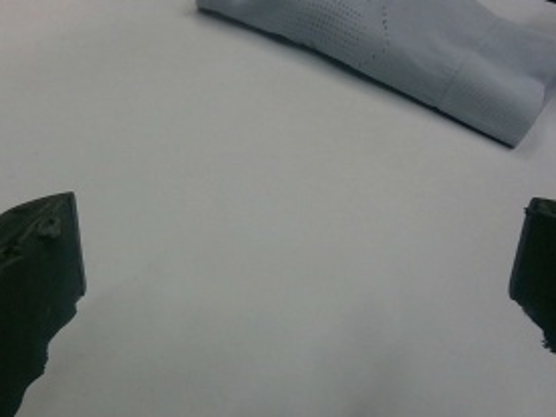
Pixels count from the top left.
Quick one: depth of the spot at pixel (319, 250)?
around 0.193 m
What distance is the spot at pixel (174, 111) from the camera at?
around 0.255 m
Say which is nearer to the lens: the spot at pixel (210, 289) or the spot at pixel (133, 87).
the spot at pixel (210, 289)
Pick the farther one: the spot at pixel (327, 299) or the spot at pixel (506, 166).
the spot at pixel (506, 166)
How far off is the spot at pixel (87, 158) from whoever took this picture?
around 0.215 m
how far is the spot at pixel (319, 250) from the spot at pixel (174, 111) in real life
around 0.126 m
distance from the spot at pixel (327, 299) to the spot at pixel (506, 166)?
around 0.155 m
